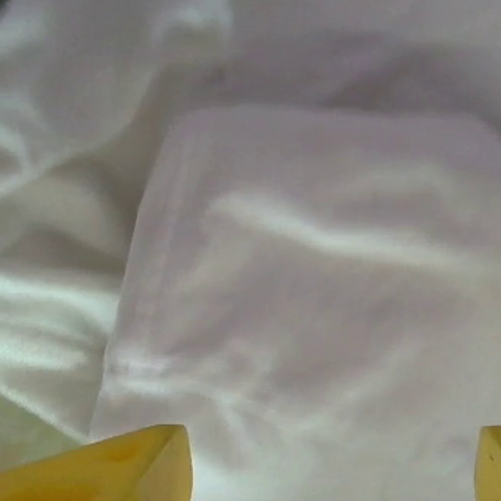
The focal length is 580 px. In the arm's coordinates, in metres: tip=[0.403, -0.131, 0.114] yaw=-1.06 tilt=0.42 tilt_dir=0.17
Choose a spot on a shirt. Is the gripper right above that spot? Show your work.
Shirt: at (326, 282)
Spot straight below the gripper: (293, 300)
Offset right in the picture ≈ 0.011 m
Offset up in the picture ≈ 0.005 m
Picture right, in the arm's axes = (cos(yaw), sin(yaw)) = (cos(-1.06), sin(-1.06)) = (0.489, -0.872)
Picture up, in the arm's axes = (-sin(yaw), cos(yaw)) = (0.872, 0.489)
Move = offset right × picture right + offset up × picture up = 0.011 × (0.489, -0.872) + 0.005 × (0.872, 0.489) = (0.010, -0.007) m
Goal = tip + move = (0.403, -0.131) + (0.010, -0.007) = (0.413, -0.138) m
Distance to move = √(0.010² + (-0.007)²) = 0.012 m
Lined up (within 0.02 m)? 0.012 < 0.02, so yes
